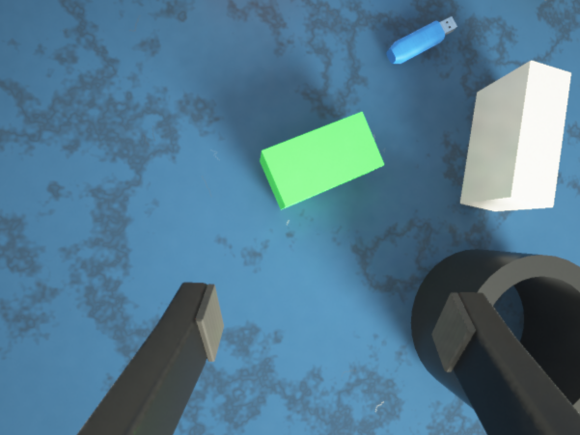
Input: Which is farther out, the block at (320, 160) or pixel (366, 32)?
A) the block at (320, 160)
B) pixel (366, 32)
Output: B)
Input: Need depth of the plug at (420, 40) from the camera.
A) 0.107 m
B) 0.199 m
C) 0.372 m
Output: B)
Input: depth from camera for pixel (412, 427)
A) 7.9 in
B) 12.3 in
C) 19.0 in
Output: A)
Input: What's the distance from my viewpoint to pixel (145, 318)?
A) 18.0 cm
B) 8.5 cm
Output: A)
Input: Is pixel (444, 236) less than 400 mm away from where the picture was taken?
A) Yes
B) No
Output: A)
